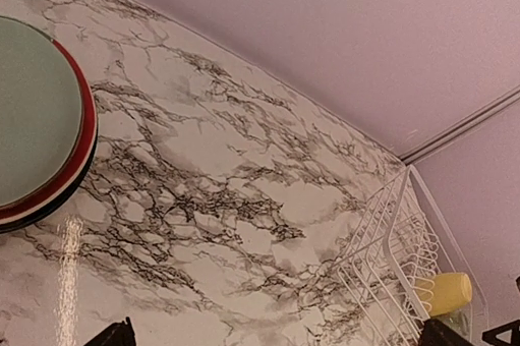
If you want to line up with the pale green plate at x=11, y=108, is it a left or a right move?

left

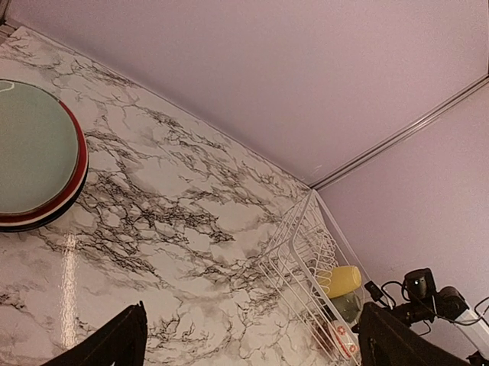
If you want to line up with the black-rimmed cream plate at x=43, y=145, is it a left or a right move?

left

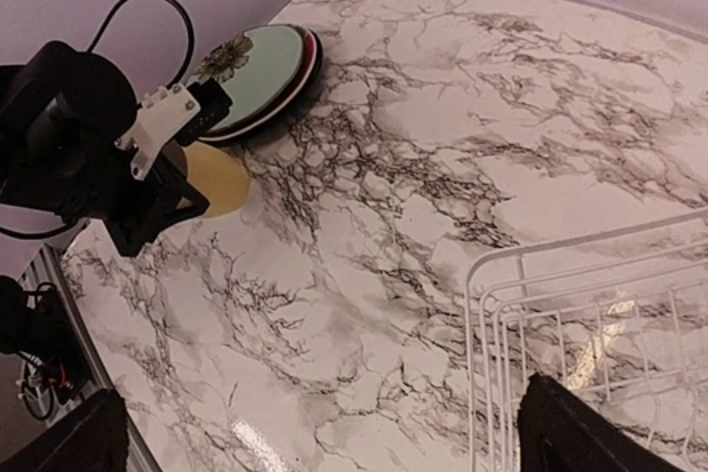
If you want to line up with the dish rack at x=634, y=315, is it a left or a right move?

right

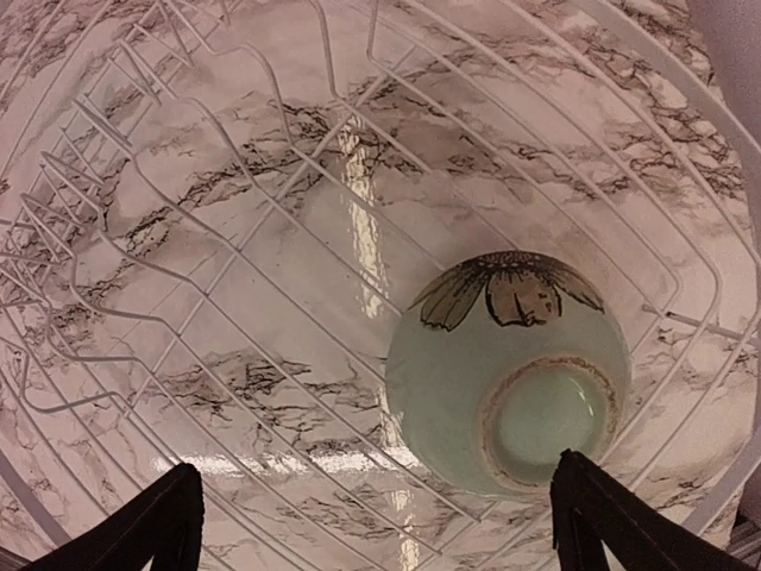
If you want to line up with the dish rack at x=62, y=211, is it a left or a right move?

left

